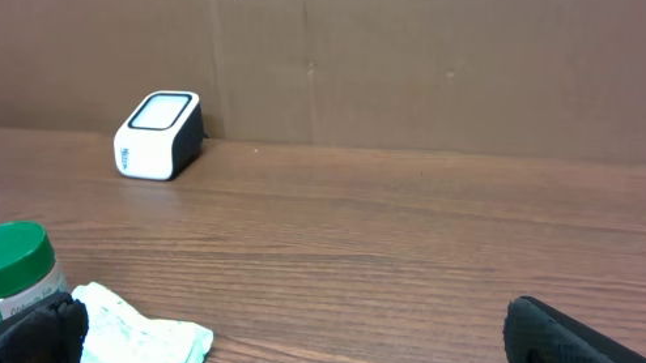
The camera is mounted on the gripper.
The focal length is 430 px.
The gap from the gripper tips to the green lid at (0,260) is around 24.9 centimetres.
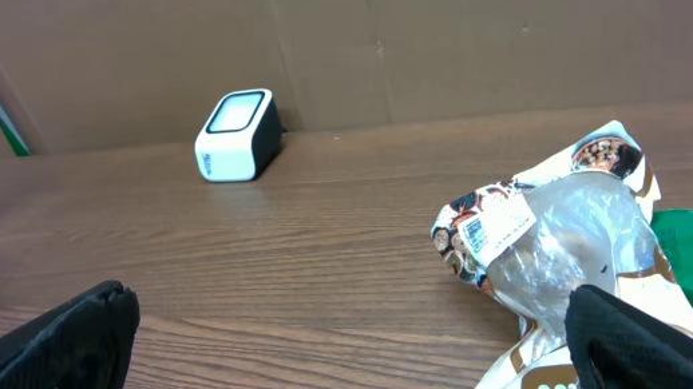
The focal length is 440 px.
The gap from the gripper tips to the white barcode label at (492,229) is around 20.0 centimetres.
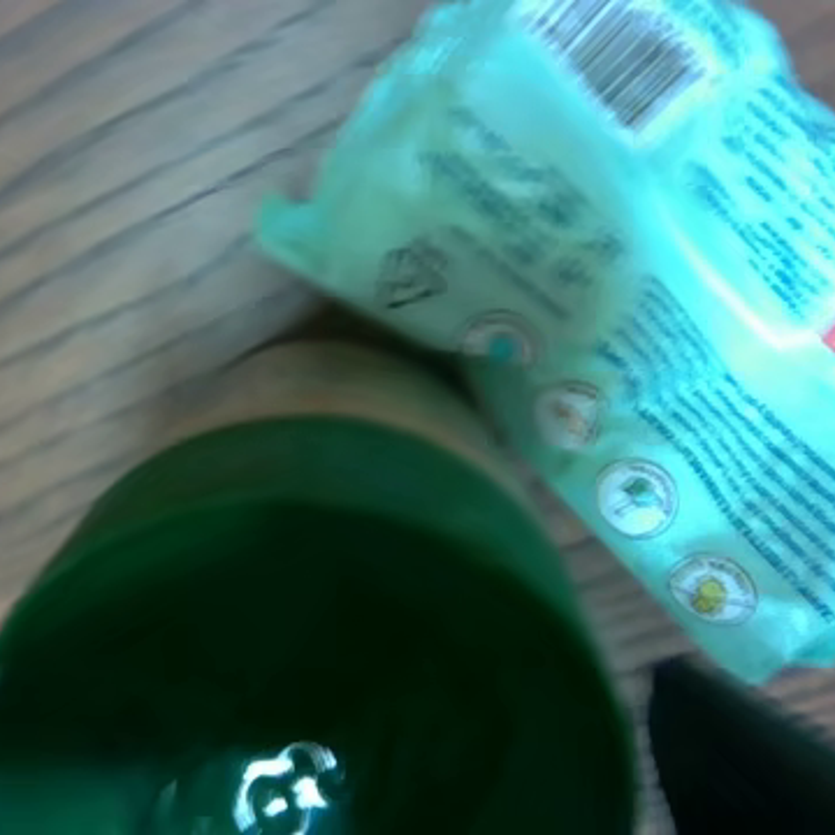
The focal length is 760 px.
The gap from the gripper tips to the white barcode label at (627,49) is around 10.0 centimetres.
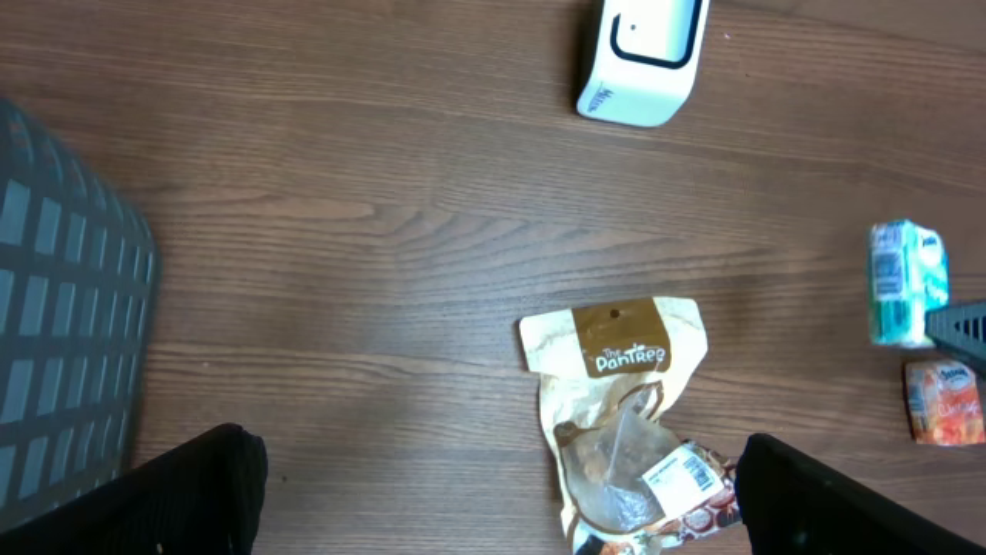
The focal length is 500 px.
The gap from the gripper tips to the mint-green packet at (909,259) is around 34.4 centimetres.
